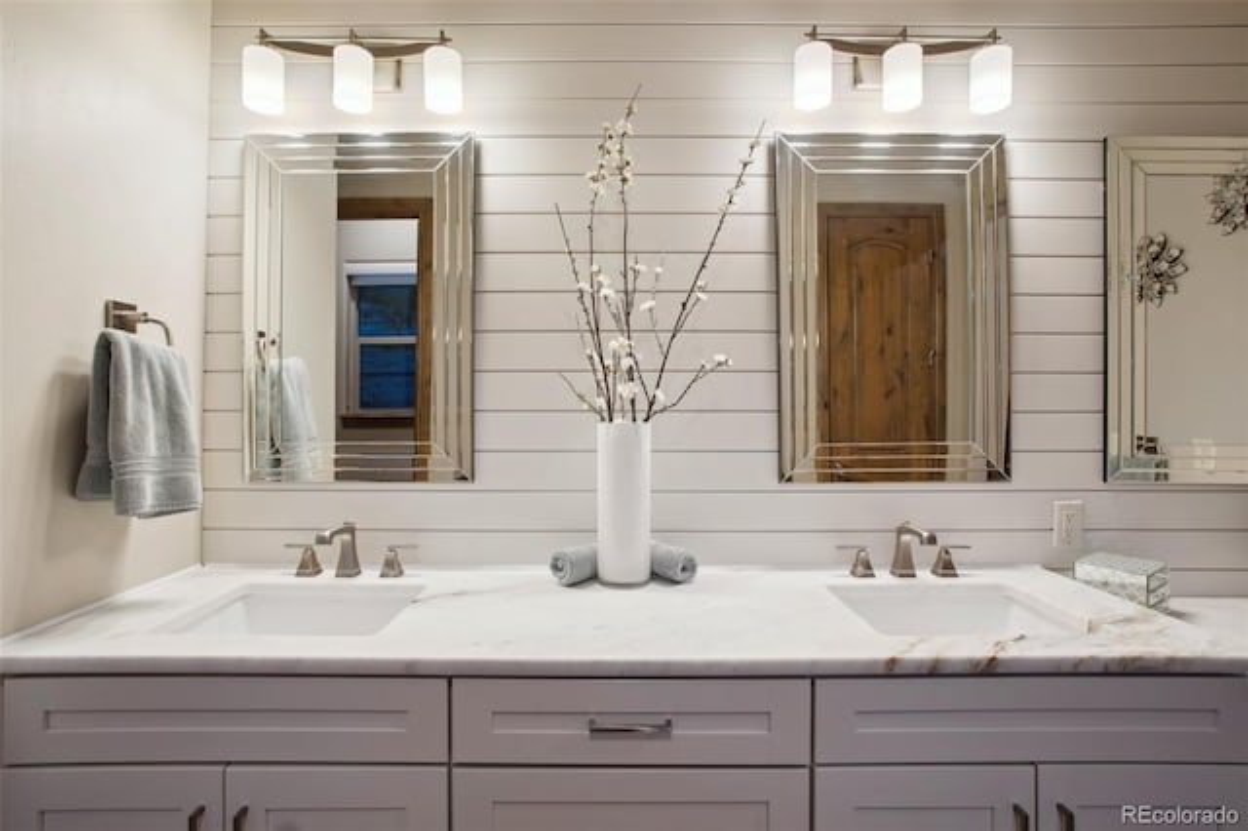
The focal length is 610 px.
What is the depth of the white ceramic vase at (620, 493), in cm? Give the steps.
Endpoints: (624, 421), (623, 585)
True size ~ 36.8 cm
Size in the image = sqrt((624 - 623)**2 + (585 - 421)**2) = 164 px
Depth = focal length * true size / size in the image = 610 * 36.8 / 164 = 136.9 cm
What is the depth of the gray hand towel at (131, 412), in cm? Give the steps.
Endpoints: (133, 334), (133, 518)
True size ~ 35.7 cm
Size in the image = 518 - 334 = 184 px
Depth = focal length * true size / size in the image = 610 * 35.7 / 184 = 118.4 cm
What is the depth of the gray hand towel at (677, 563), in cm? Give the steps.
Endpoints: (650, 563), (697, 563)
True size ~ 10.7 cm
Size in the image = 697 - 650 = 47 px
Depth = focal length * true size / size in the image = 610 * 10.7 / 47 = 138.9 cm
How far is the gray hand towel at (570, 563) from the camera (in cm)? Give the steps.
Endpoints: (548, 566), (597, 566)
True size ~ 10.9 cm
Size in the image = 597 - 548 = 49 px
Depth = focal length * true size / size in the image = 610 * 10.9 / 49 = 135.7 cm
